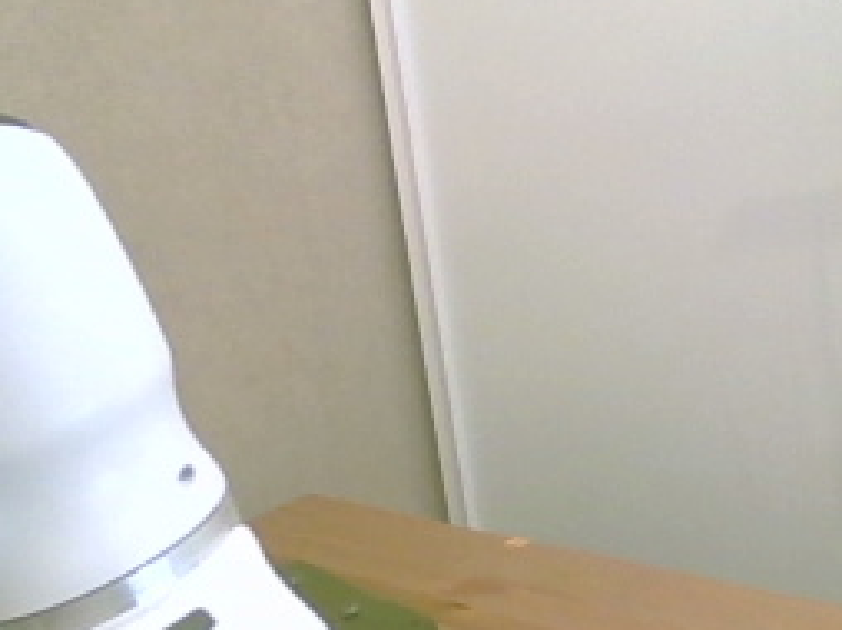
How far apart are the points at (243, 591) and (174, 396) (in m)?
0.06
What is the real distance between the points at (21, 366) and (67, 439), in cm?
2.2
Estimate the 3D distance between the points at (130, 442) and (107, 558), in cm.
3.1
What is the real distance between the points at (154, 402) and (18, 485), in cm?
4.1
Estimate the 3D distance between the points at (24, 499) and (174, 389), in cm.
5.0
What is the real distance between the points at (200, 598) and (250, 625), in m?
0.02
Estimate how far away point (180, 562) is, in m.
0.35
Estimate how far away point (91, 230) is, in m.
0.34
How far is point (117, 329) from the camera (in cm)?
34.4
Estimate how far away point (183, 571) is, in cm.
35.4
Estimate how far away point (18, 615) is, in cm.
34.3
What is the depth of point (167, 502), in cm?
35.4
